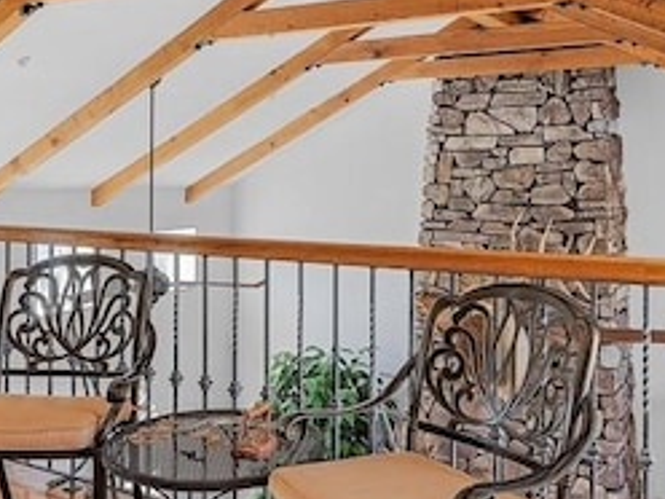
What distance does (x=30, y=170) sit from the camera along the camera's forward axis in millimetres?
6951

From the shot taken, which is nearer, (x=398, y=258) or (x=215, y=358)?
(x=398, y=258)

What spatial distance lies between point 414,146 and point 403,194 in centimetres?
46

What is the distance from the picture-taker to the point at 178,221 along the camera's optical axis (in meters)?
8.87

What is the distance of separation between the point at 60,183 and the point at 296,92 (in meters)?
2.27

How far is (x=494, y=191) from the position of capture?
658 centimetres

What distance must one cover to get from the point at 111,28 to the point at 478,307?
3960mm

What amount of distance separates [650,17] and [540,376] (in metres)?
2.03

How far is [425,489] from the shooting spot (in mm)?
2105

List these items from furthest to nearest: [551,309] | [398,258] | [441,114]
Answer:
[441,114]
[398,258]
[551,309]

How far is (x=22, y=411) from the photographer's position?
106 inches

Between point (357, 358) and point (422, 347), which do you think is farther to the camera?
point (357, 358)

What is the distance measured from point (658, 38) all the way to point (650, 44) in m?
0.59

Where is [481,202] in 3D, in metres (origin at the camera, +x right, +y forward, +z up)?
(1.13, 6.64, 0.37)

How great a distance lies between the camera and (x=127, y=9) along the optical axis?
17.4 feet

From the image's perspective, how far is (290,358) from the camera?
7.48 m

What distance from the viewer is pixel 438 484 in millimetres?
2144

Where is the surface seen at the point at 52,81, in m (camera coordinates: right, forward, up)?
(-1.90, 5.83, 1.15)

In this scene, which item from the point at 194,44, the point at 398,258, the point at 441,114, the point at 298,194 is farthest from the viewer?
the point at 298,194

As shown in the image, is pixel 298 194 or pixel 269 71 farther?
pixel 298 194

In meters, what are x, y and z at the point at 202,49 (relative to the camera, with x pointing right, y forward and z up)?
(-0.94, 6.23, 1.46)

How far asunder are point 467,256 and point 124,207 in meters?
6.44

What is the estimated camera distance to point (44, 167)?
7.24 metres
